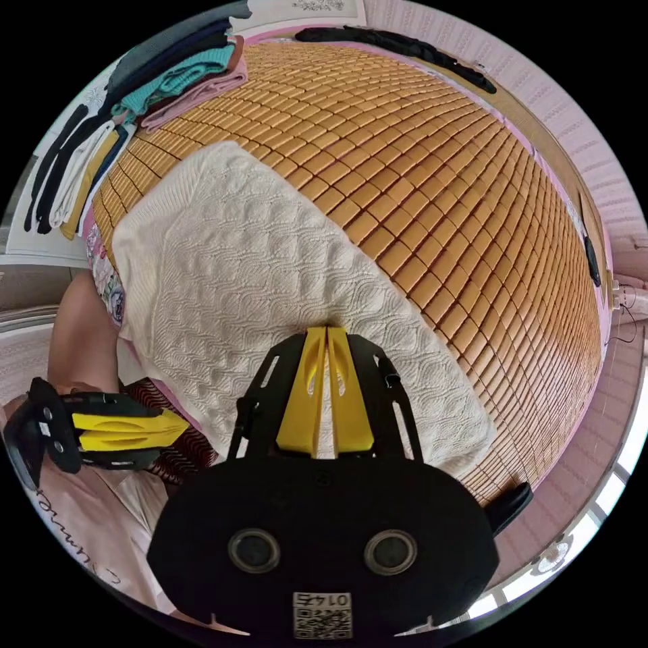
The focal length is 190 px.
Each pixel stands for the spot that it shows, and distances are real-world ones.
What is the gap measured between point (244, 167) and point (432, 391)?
0.273m

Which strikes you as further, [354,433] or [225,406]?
[225,406]

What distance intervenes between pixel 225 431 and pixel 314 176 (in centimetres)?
29.5

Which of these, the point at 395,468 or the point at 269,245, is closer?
the point at 395,468

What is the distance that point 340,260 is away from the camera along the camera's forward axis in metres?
0.148

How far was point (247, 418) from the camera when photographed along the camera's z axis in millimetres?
66

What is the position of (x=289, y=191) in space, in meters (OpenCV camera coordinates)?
(-0.032, -0.121, 0.138)

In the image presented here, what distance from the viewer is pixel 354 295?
0.493 feet

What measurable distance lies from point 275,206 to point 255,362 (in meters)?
0.135

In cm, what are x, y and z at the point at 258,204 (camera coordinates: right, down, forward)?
(-5.7, -10.8, 13.6)

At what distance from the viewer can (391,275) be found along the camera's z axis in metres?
0.168

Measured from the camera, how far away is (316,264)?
0.483ft

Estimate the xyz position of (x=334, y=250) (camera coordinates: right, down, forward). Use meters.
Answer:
(0.007, -0.065, 0.147)

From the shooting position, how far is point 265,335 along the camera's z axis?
0.517ft

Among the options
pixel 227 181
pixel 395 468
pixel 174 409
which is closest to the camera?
pixel 395 468

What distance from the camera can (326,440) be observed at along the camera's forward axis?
0.533 ft

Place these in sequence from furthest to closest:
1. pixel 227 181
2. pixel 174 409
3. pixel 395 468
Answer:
pixel 174 409
pixel 227 181
pixel 395 468

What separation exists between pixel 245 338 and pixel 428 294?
0.177 meters

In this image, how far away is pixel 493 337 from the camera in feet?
0.543

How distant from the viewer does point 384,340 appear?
0.153 metres

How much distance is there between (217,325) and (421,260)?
20.5cm

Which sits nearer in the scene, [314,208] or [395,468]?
[395,468]

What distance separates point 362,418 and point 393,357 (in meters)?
0.097
